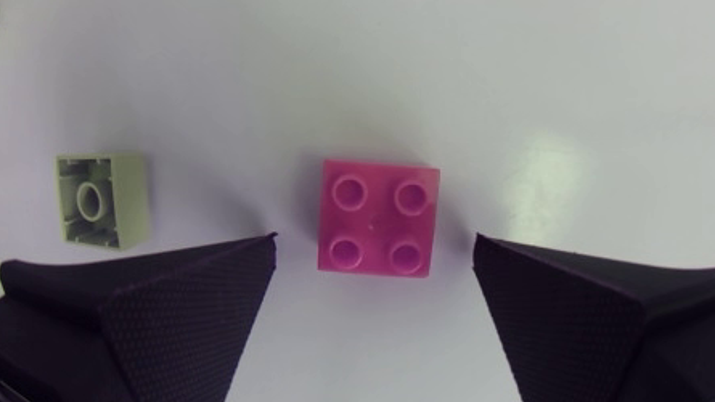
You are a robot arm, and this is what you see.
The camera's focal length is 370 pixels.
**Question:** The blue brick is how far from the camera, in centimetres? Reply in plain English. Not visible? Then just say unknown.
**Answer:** unknown

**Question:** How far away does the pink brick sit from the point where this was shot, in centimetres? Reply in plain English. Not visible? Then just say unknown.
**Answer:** 9.9 centimeters from the camera.

